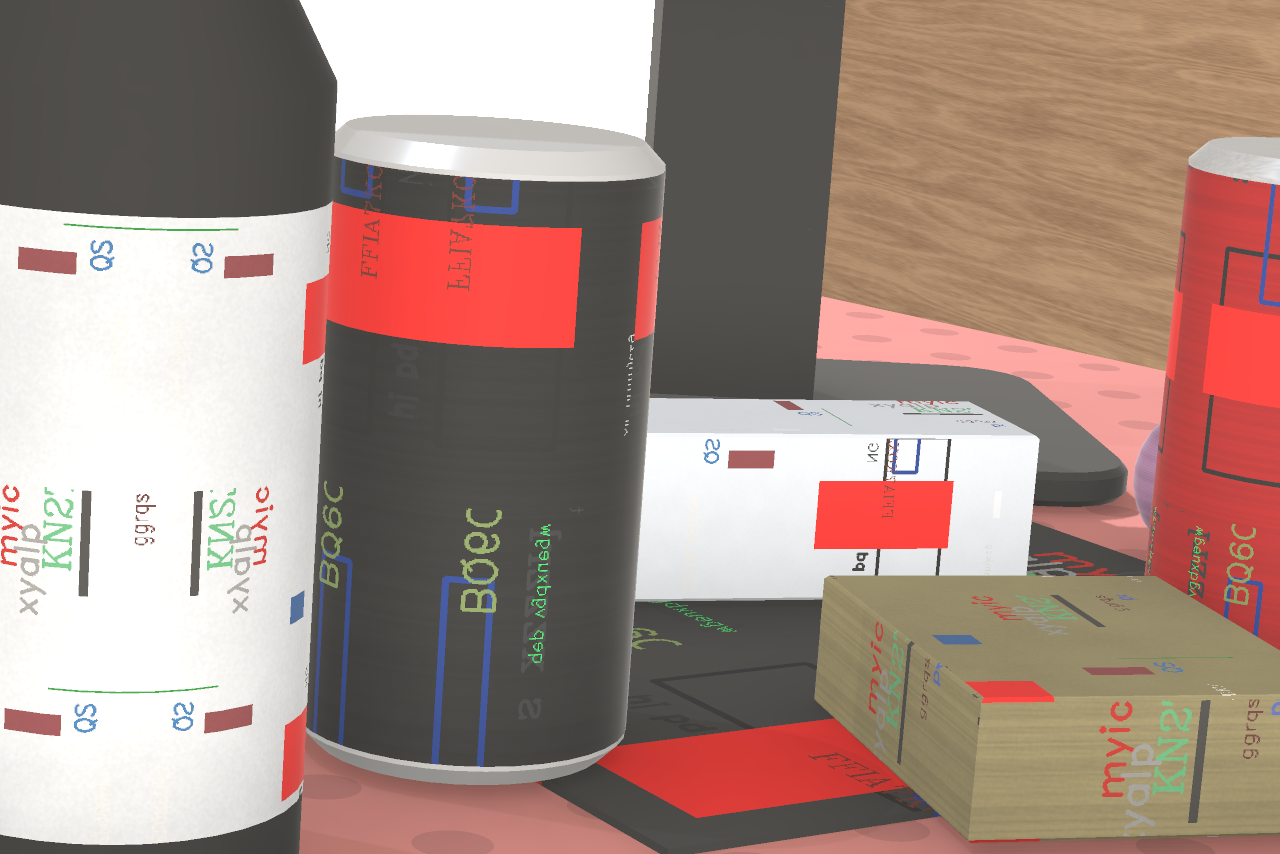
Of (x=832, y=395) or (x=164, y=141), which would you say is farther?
(x=832, y=395)

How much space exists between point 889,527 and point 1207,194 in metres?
0.129

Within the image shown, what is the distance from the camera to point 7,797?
0.499 meters

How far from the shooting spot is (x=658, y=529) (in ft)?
2.386

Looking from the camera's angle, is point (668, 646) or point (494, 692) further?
point (668, 646)

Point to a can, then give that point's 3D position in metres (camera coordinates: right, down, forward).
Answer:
(482, 445), at (-0.029, 0.003, 0.568)

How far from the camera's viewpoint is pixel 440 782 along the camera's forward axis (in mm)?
585

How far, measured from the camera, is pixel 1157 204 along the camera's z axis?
487.2 cm

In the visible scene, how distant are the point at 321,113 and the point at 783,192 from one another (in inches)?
17.41

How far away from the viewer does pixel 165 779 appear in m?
0.500

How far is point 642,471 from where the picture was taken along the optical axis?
597 millimetres

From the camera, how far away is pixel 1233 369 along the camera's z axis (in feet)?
2.148

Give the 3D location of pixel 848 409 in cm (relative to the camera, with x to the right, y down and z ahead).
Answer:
(5.2, -0.4, 76.9)

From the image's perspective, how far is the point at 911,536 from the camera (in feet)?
2.451

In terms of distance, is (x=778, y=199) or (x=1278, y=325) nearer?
(x=1278, y=325)

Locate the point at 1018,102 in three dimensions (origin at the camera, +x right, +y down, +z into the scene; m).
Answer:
(0.647, -0.554, 5.228)

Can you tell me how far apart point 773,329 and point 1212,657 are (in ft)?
1.147

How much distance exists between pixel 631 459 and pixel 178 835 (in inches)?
5.06
